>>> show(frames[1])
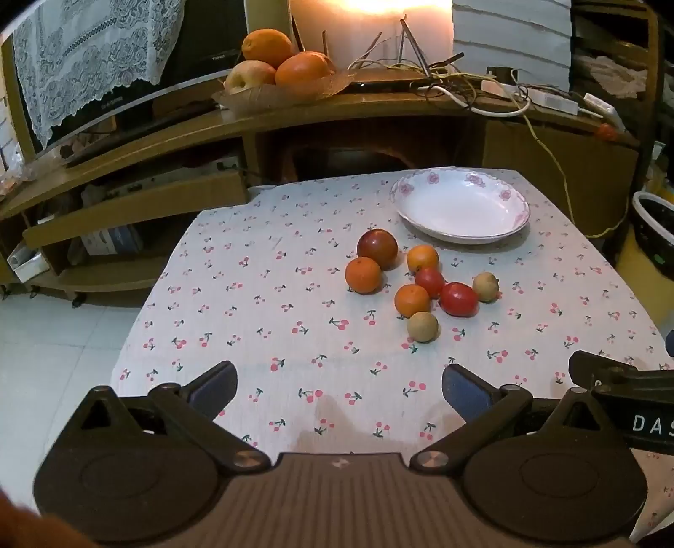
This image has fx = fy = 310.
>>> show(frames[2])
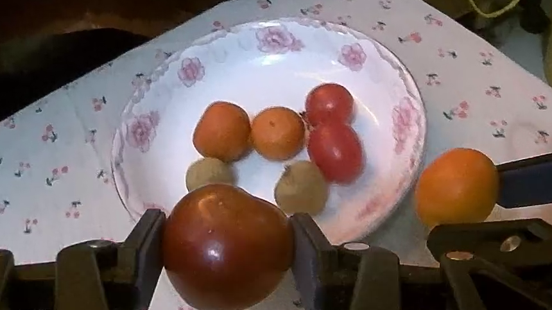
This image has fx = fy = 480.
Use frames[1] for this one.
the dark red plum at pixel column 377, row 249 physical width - 41 mm
